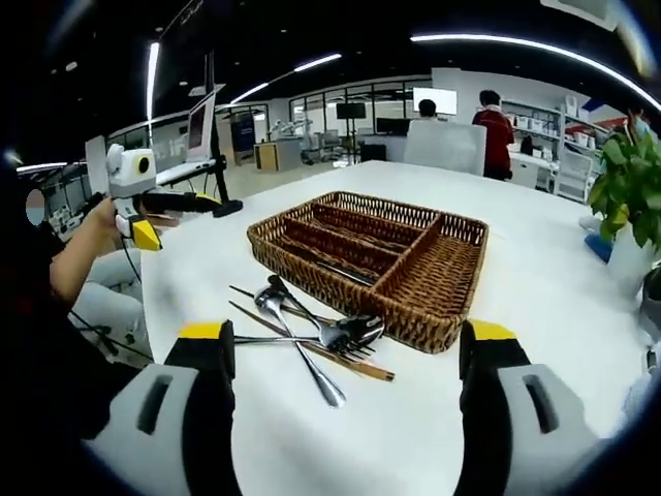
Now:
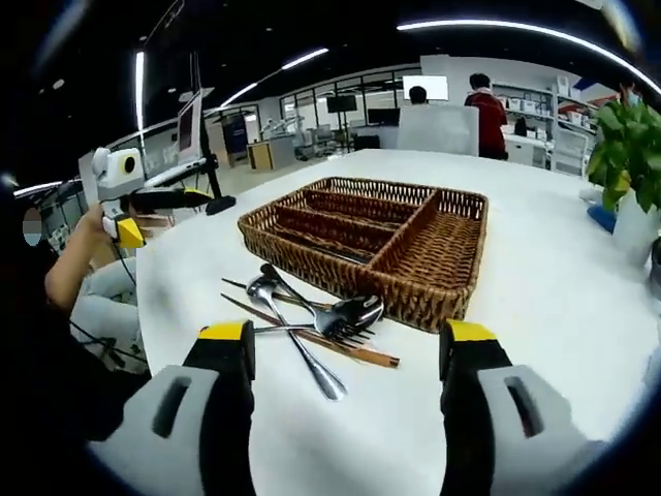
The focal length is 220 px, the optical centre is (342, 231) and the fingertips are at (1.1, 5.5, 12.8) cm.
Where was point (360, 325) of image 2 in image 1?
[362, 342]
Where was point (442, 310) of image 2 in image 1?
[436, 334]
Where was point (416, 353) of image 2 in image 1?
[410, 370]
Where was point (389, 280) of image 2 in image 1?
[391, 304]
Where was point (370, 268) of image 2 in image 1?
[374, 291]
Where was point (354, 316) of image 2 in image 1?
[357, 334]
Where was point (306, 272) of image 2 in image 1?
[312, 287]
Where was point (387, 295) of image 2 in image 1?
[388, 316]
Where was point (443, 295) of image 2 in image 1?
[438, 321]
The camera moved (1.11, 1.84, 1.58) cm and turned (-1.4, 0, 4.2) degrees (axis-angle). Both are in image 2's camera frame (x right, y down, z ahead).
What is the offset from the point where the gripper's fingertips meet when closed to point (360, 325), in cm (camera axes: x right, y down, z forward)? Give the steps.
Match in image 1: (362, 342)
Lens distortion: too large to triangulate
Depth by eye ≈ 17.3 cm
Right of the camera ≈ 1.5 cm
Down from the camera ≈ 7.9 cm
From the fingertips = (right, down, depth) - fingertips = (1.5, 7.9, 17.3) - (1.1, 5.5, 12.8) = (0.4, 2.4, 4.5) cm
Between the fingers? no
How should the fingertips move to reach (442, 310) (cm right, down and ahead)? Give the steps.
Match in image 1: (436, 334)
Lens distortion: too large to triangulate
Depth by eye ≈ 15.8 cm
Right of the camera ≈ 8.2 cm
Down from the camera ≈ 6.5 cm
From the fingertips = (right, down, depth) - fingertips = (8.2, 6.5, 15.8) - (1.1, 5.5, 12.8) = (7.1, 1.0, 3.0) cm
Between the fingers? no
